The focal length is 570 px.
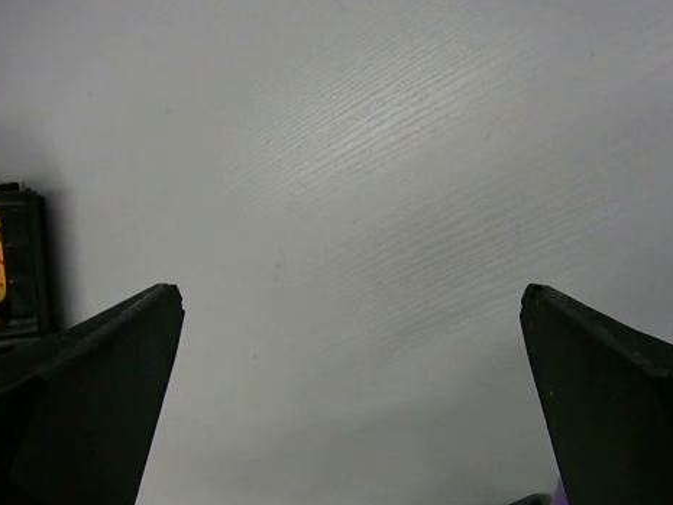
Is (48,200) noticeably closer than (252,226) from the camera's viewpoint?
No

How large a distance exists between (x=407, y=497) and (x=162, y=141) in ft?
0.950

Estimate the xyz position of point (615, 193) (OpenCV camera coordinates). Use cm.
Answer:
(13.0, -2.8, 26.1)

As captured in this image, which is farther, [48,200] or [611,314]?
[48,200]

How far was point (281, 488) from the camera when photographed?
421mm

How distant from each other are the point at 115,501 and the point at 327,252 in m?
0.246

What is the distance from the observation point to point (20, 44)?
1.524 ft

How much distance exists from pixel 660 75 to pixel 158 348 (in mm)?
233

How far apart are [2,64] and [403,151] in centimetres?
38.3

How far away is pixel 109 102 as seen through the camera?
0.424 metres

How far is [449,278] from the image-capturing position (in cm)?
31.5

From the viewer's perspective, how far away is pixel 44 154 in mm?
480

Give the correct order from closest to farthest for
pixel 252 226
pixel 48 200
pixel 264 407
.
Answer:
pixel 252 226, pixel 264 407, pixel 48 200

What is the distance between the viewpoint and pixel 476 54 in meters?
0.278

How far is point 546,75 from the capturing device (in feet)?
0.867

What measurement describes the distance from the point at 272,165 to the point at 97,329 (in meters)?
0.258

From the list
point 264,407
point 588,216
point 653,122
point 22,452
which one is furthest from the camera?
point 264,407

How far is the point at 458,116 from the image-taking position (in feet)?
0.955

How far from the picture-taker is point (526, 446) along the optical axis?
31.5 centimetres

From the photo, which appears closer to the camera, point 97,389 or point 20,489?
point 20,489

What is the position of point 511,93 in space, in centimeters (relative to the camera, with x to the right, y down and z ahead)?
(8.6, -7.8, 27.4)

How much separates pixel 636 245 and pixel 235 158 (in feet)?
0.793

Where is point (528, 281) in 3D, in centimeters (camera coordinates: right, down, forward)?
(9.9, 1.5, 29.2)
